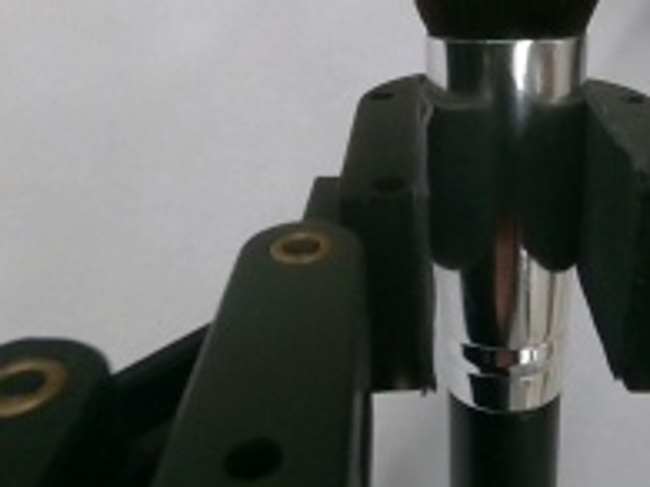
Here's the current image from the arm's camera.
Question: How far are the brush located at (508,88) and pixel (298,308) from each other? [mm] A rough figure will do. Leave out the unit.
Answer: 40

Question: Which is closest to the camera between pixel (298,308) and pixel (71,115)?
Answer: pixel (298,308)

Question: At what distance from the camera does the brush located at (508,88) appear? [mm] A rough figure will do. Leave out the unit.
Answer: 88

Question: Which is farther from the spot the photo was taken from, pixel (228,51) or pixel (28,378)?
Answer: pixel (228,51)

